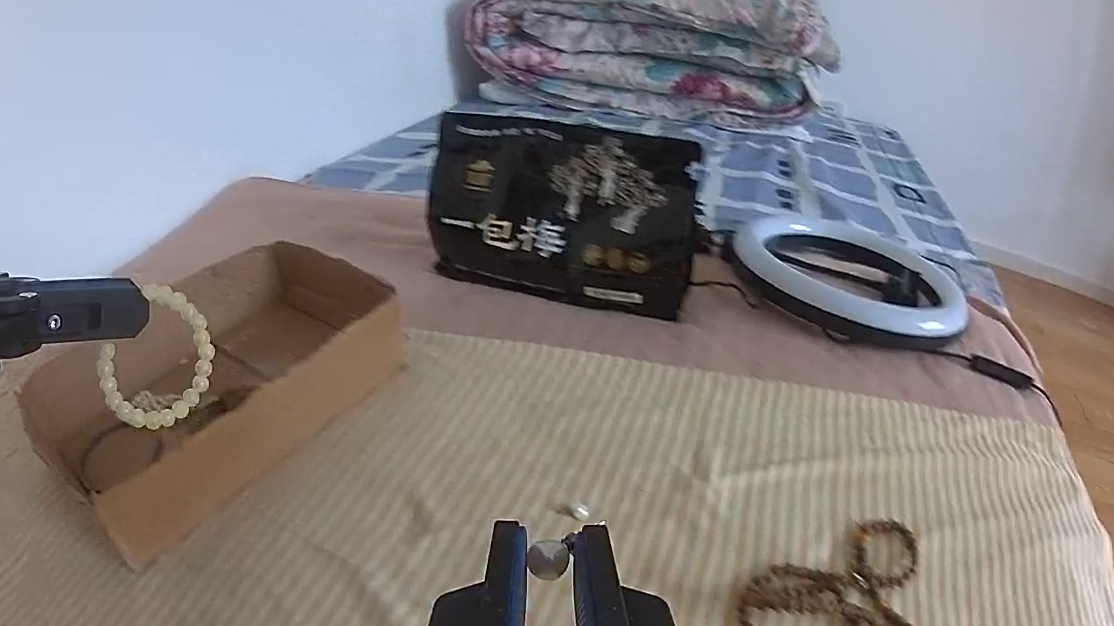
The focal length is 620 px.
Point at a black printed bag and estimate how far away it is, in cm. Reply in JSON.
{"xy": [566, 225], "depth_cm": 50.5}
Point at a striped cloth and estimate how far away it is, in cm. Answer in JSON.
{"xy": [355, 583], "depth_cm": 29.8}
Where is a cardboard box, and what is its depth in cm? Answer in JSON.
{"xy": [324, 372], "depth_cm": 37.1}
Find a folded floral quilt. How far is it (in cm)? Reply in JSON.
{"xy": [652, 26], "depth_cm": 104.5}
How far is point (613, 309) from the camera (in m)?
0.520
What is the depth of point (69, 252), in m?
0.537
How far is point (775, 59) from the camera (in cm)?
99.0
